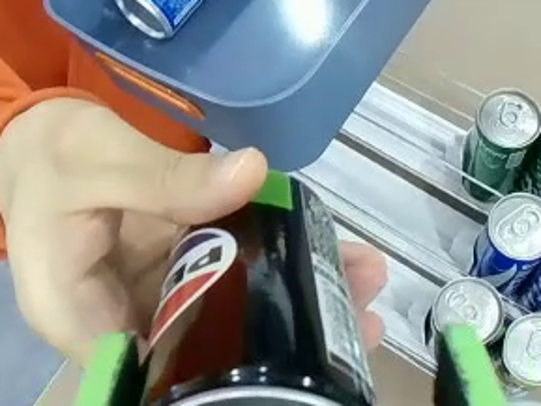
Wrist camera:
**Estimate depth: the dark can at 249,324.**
12.8 centimeters

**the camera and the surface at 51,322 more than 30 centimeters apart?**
no

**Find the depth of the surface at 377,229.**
62.0 centimeters

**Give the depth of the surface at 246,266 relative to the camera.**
14.6 centimeters

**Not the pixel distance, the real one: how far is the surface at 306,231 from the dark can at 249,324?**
4.6 centimeters

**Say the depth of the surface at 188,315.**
13.7 centimeters

